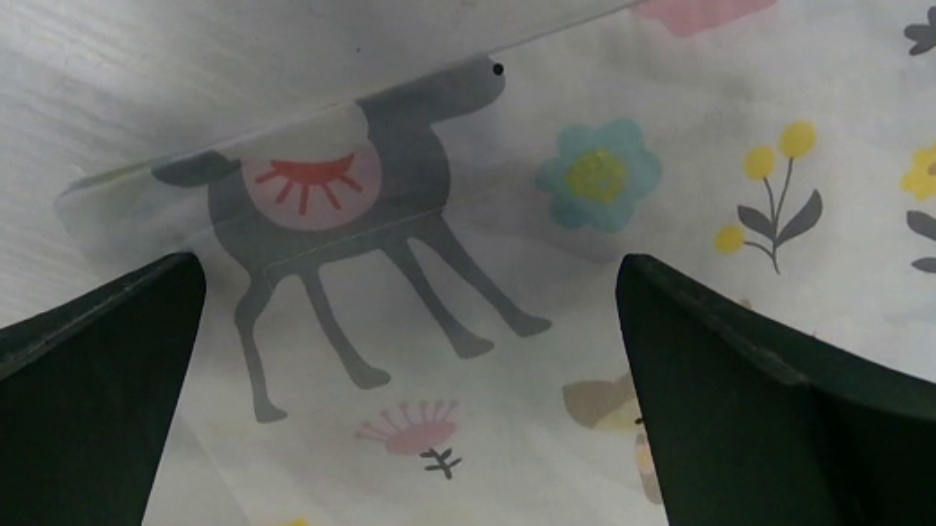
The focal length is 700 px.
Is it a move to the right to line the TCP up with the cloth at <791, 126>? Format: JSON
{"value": true}
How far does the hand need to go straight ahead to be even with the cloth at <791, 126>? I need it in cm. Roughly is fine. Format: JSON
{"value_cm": 2}
